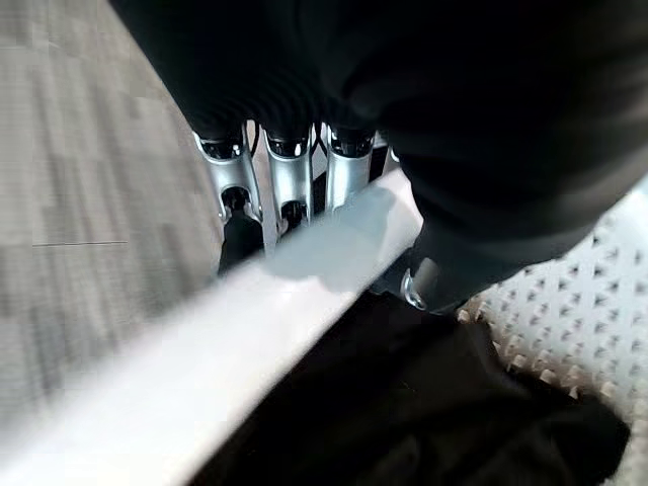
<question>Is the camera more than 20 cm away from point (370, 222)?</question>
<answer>No.</answer>
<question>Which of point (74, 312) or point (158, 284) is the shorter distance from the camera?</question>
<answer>Point (74, 312).</answer>
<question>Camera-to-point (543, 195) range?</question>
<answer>Approximately 5.3 cm.</answer>
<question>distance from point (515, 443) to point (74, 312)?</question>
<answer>Approximately 68.0 cm.</answer>
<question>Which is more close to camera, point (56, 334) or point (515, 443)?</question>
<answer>Point (515, 443).</answer>
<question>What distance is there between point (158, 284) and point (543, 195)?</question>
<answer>Approximately 74.7 cm.</answer>
